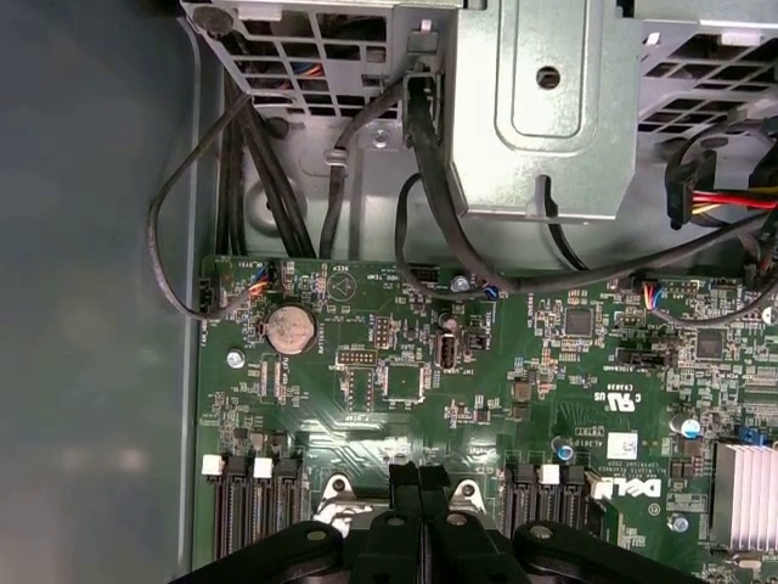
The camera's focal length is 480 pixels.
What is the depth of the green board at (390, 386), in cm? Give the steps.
True size ~ 22.9 cm
Endpoints: (199, 356), (720, 440)
Size in the image = sqrt((720 - 199)**2 + (440 - 356)**2) = 528 px
Depth = focal length * true size / size in the image = 480 * 22.9 / 528 = 20.8 cm
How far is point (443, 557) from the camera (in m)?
0.098
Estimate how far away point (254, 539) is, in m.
0.202
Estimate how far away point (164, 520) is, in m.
0.186
